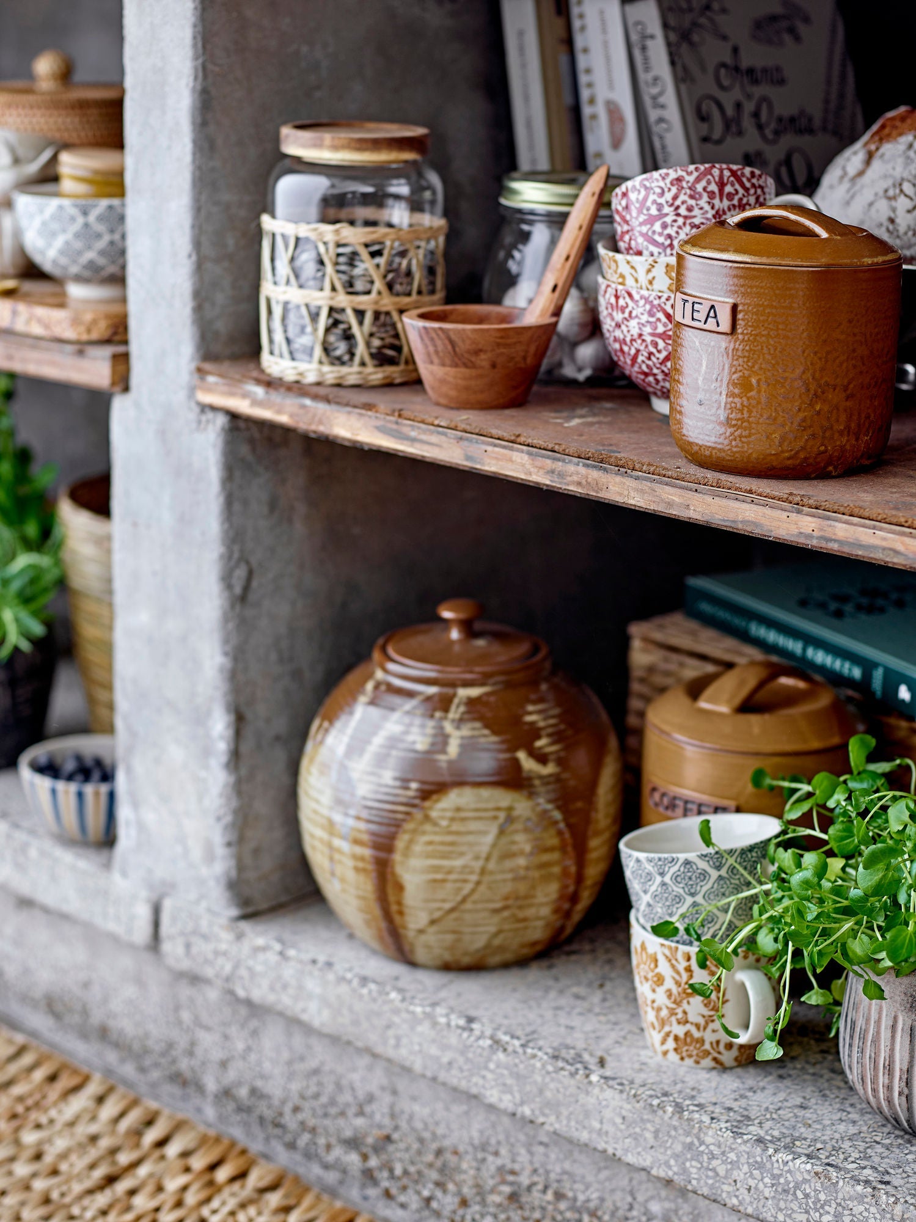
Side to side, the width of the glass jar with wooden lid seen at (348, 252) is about 11 centimetres.
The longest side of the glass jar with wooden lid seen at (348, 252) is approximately 16 centimetres.
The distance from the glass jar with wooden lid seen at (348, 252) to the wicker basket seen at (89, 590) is 48 centimetres.
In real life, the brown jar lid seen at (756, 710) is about 14 centimetres long.
